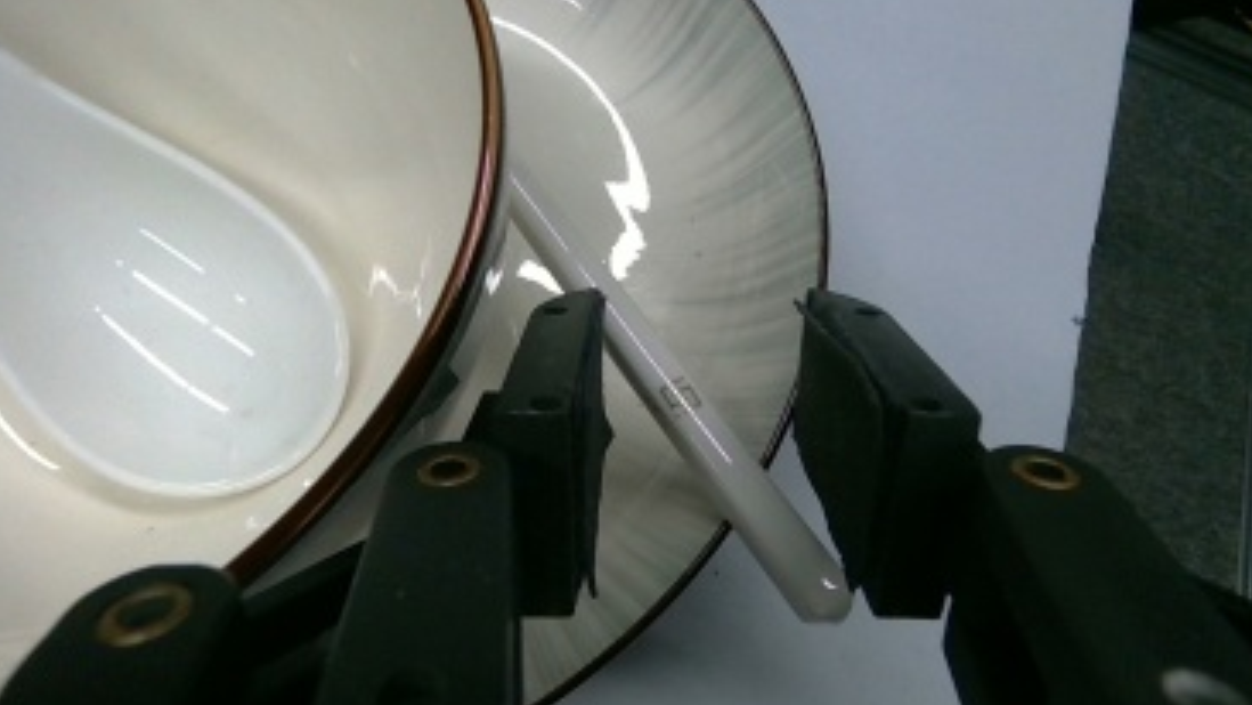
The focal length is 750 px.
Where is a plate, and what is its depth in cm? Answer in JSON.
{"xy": [720, 172], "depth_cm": 14.2}
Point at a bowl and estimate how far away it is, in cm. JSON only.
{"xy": [254, 18], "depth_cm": 11.4}
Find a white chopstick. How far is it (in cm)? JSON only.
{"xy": [668, 391], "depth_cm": 9.7}
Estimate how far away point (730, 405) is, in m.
0.12
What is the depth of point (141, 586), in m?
0.06
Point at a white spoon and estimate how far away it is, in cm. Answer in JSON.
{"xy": [138, 340], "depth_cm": 10.4}
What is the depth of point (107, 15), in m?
0.11
